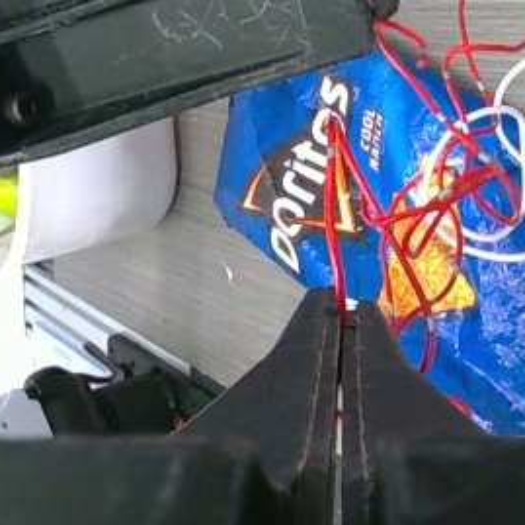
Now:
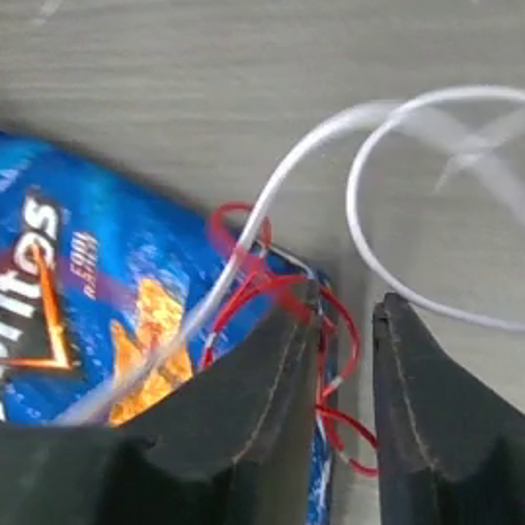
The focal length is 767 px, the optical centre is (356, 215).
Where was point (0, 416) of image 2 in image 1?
[296, 269]
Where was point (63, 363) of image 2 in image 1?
[349, 227]
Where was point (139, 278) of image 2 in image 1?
[420, 154]
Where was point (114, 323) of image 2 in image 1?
[395, 194]
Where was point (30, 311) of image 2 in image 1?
[323, 178]
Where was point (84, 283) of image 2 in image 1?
[370, 157]
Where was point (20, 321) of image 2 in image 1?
[314, 187]
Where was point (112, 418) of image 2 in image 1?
[389, 279]
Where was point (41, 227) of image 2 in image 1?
[335, 103]
